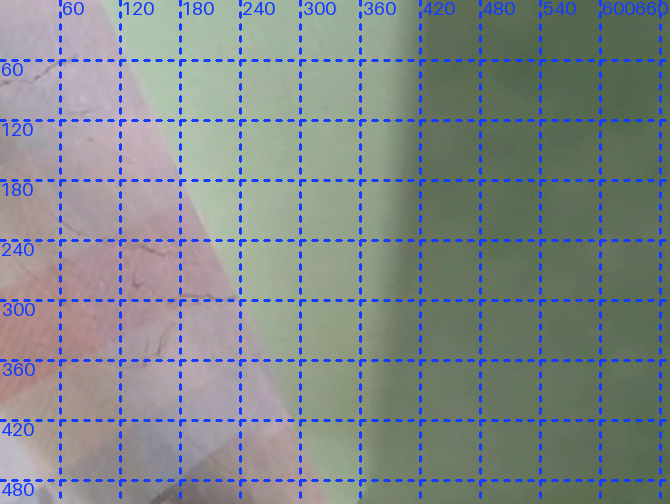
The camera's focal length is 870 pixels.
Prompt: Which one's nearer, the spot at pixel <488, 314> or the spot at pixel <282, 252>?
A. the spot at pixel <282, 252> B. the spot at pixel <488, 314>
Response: B

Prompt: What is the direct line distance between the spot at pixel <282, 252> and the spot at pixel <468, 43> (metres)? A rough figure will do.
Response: 0.04 m

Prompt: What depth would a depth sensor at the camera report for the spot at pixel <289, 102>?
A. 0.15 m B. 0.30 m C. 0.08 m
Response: C

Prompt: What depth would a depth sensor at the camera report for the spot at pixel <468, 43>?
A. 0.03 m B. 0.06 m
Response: B

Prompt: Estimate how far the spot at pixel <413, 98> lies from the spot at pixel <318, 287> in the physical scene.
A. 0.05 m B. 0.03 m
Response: B

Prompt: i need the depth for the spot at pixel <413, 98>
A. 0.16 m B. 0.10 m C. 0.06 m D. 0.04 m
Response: C

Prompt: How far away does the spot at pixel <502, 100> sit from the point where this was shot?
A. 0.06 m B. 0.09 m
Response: A

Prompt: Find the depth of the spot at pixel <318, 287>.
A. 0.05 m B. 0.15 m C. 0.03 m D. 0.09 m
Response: D

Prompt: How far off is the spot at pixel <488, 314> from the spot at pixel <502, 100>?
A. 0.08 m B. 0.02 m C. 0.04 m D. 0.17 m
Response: B

